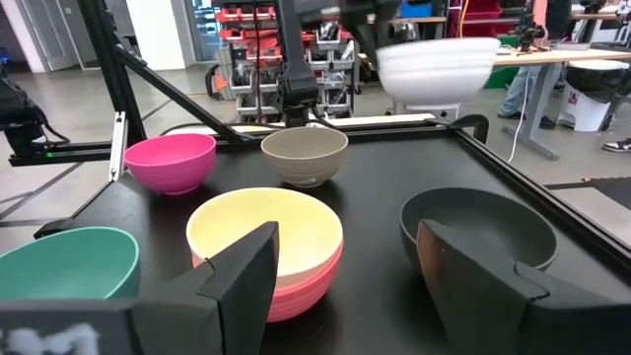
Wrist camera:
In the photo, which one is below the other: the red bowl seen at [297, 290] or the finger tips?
The red bowl seen at [297, 290]
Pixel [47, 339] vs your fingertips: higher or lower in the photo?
Lower
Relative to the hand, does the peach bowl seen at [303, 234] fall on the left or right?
left
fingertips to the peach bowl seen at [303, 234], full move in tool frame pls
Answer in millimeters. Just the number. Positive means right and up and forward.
[-25, -127, 219]
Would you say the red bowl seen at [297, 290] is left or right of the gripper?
left
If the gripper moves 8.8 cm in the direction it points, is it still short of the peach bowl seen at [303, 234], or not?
Yes
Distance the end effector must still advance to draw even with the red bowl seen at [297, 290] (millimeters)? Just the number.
118
